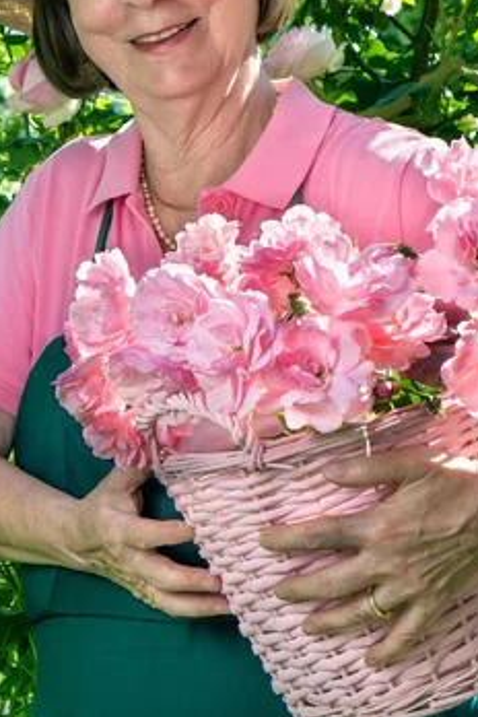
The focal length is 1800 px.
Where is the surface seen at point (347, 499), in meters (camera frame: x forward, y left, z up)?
(1.65, -0.10, -0.13)

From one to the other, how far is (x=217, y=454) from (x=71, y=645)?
535 mm

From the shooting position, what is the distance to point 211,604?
70.4 inches

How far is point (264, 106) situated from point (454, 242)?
2.10ft

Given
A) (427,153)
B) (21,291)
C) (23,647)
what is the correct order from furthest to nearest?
(23,647), (21,291), (427,153)

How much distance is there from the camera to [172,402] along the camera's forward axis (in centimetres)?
163

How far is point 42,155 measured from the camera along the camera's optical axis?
3024 mm

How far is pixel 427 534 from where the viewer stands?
64.8 inches

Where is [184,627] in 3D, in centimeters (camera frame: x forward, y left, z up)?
(197, 6, -29)

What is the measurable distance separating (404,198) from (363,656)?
55cm

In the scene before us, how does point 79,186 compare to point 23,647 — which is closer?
point 79,186

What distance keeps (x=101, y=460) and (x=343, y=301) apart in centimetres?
58

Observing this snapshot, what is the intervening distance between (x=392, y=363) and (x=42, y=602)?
2.23 feet

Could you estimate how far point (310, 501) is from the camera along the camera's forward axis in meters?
1.65

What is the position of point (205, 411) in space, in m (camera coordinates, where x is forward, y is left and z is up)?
(1.60, 0.03, -0.05)

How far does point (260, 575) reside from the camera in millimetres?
1673

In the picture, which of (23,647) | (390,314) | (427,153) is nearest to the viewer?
(390,314)

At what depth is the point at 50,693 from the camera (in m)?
2.11

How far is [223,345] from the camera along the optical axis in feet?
5.05

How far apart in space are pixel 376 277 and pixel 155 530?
0.38 meters

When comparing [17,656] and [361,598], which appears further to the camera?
[17,656]

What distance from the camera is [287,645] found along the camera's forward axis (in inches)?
66.8

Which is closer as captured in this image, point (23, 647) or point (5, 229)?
point (5, 229)
